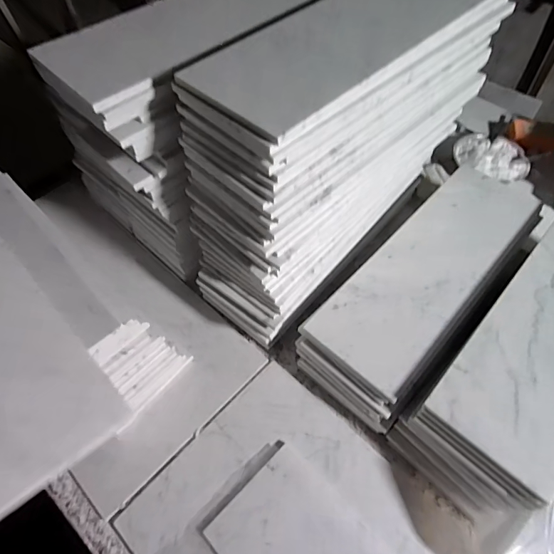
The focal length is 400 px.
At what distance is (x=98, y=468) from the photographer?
55.8 cm

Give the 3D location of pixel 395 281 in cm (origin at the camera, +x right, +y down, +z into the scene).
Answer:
(17.8, 0.7, 59.9)

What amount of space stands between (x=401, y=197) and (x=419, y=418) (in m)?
0.433

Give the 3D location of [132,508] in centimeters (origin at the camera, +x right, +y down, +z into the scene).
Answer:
(-19.3, 30.8, 52.9)

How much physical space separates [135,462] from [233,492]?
14.4 centimetres

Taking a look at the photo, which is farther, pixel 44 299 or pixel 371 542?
pixel 371 542

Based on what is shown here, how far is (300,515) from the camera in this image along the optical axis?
51.6 cm

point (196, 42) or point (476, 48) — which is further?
point (476, 48)

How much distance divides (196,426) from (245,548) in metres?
0.168

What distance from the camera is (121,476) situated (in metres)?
0.547

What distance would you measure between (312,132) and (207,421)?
427 mm

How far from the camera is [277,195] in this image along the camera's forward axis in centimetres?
41.7

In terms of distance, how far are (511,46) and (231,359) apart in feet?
6.333

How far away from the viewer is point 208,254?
23.59 inches

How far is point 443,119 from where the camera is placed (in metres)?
0.630

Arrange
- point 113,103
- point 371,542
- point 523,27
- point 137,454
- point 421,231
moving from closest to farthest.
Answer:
point 113,103, point 371,542, point 137,454, point 421,231, point 523,27

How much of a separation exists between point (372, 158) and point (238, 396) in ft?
1.286

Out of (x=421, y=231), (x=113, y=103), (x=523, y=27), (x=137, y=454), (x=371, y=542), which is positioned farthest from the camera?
(x=523, y=27)

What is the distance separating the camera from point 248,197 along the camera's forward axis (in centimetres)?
44.2

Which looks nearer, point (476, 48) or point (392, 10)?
point (392, 10)

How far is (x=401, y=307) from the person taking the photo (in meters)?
0.576

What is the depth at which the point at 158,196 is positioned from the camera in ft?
1.791

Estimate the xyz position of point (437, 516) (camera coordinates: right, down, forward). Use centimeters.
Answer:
(21.0, 31.3, 52.0)
